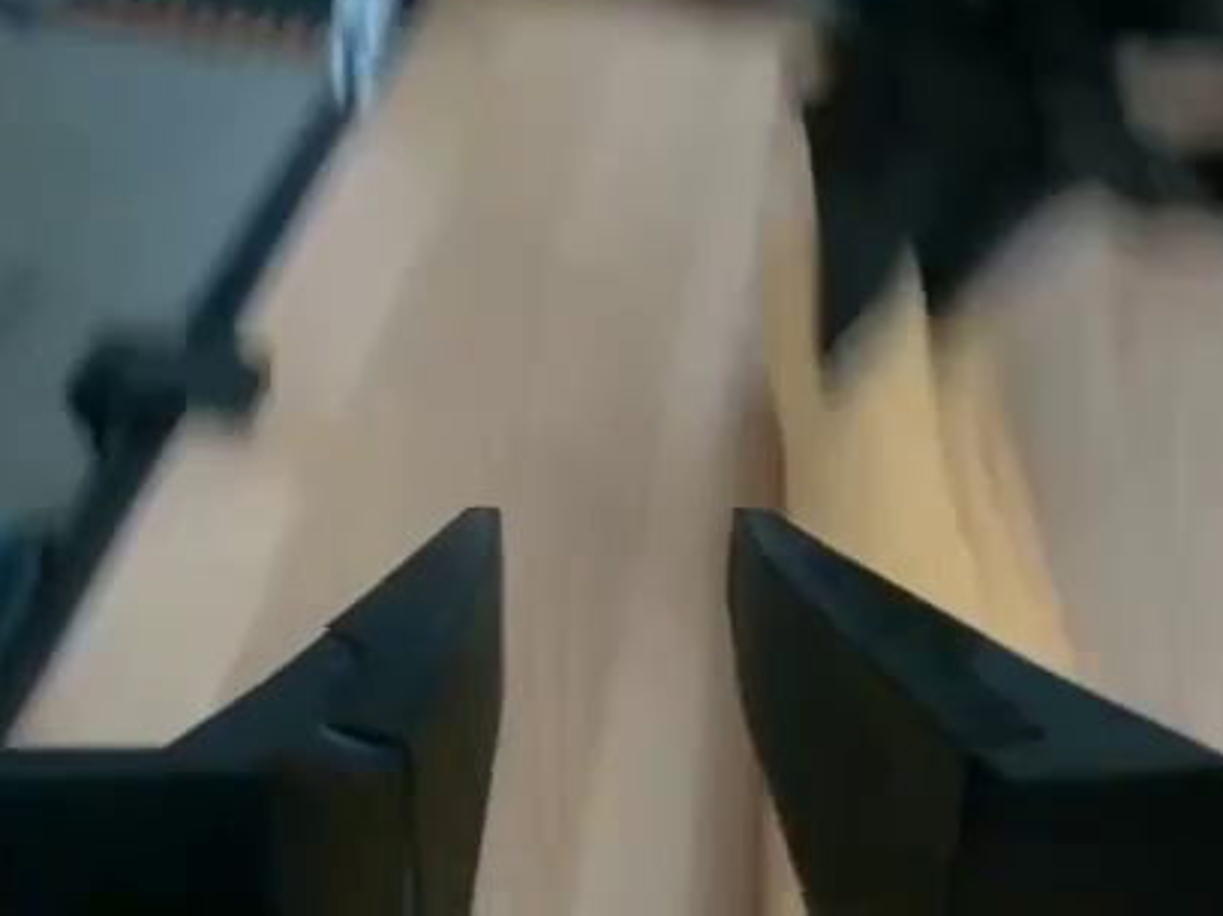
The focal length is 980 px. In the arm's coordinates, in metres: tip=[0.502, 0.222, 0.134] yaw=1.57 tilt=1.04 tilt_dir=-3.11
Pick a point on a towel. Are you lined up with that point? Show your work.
Towel: pixel (884, 451)
Spot straight below the gripper: (617, 850)
Offset right in the picture ≈ 0.070 m
Offset up in the picture ≈ 0.082 m
Picture right, in the arm's axes = (cos(yaw), sin(yaw)) = (cos(1.57), sin(1.57)) = (0.001, 1.000)
Picture up, in the arm's axes = (-sin(yaw), cos(yaw)) = (-1.000, 0.001)
Move = offset right × picture right + offset up × picture up = 0.070 × (0.001, 1.000) + 0.082 × (-1.000, 0.001) = (-0.082, 0.070) m
New position = tip + move = (0.502, 0.222) + (-0.082, 0.070) = (0.420, 0.292) m
Distance to move = √((-0.082)² + 0.070²) = 0.108 m
Lined up (within 0.02 m)? 0.108 ≥ 0.02, so no
